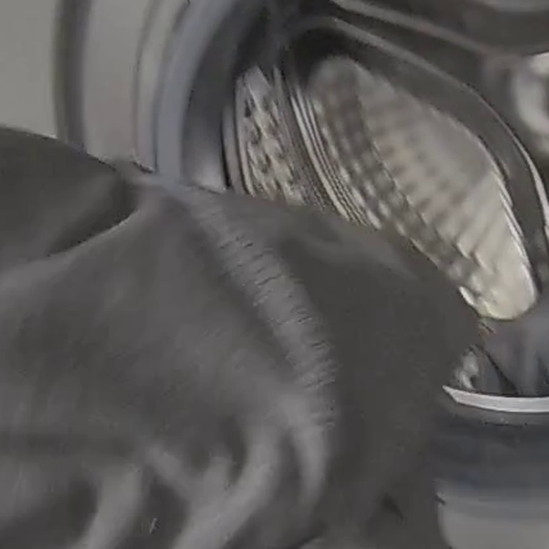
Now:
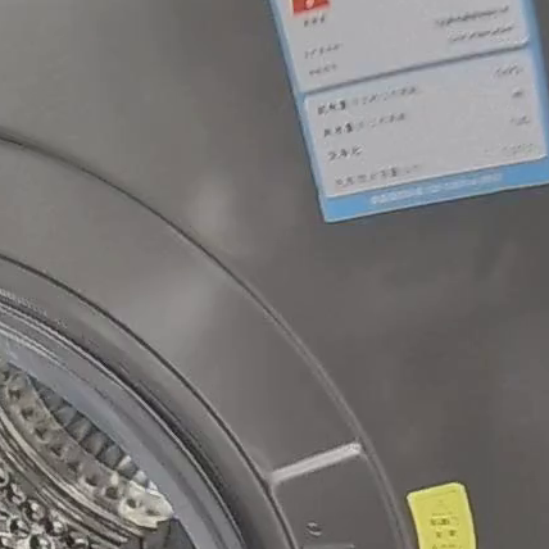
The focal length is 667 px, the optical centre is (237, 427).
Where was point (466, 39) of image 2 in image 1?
moved
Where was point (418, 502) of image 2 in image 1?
out of view
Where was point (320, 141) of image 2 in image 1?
out of view
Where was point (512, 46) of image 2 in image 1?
moved
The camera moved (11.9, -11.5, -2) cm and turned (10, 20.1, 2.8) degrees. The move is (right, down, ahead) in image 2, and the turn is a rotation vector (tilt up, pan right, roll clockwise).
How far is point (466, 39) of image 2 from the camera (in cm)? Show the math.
Match in image 1: it moved, so can't triangulate
Depth by eye ≈ 15.5 cm
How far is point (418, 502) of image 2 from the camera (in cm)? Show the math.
Match in image 1: out of view, so can't triangulate
Depth by eye ≈ 23.2 cm
